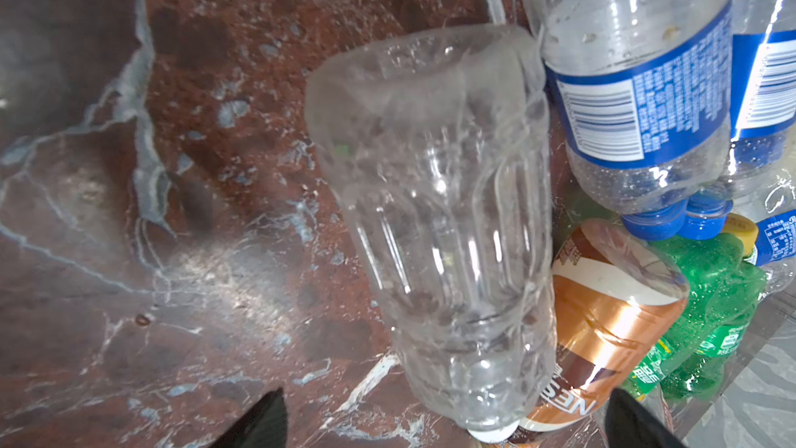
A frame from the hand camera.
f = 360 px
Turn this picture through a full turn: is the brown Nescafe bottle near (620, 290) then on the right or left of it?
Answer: Right
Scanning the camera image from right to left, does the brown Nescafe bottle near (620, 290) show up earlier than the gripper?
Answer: Yes
